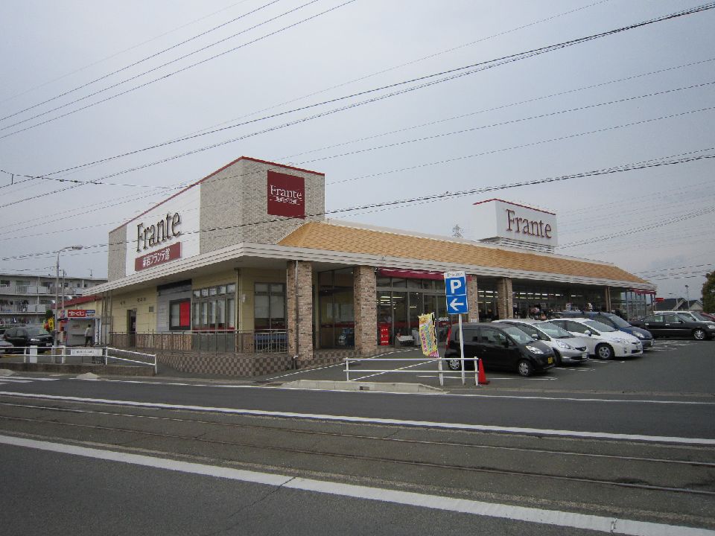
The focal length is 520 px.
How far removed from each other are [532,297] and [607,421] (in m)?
28.1

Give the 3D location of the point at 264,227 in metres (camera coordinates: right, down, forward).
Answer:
(-4.32, -1.88, 24.11)

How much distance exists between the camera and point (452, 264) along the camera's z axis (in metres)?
27.2

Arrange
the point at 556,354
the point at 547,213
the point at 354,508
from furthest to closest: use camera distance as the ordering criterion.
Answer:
the point at 547,213 > the point at 556,354 > the point at 354,508

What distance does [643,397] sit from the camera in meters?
11.8

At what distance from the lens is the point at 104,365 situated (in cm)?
2459

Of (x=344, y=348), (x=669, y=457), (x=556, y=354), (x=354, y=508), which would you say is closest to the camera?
(x=354, y=508)

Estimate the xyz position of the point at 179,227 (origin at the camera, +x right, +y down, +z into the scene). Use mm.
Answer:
(-9625, -2199, 28281)

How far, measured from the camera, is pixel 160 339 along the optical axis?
84.5ft

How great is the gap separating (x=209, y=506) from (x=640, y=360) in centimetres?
1777

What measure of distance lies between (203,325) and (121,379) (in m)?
5.59

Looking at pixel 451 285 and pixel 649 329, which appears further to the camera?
pixel 649 329

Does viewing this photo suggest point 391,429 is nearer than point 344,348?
Yes

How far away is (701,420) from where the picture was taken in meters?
8.87

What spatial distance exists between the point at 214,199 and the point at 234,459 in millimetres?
19732

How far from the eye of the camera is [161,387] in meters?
17.9

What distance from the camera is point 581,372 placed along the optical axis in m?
16.5

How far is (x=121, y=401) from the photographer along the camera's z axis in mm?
14039

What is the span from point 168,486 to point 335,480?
198cm

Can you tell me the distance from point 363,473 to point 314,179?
21.0 m

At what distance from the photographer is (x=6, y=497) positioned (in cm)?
586

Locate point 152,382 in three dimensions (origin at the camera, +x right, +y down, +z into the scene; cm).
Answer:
(-792, 442, 2016)
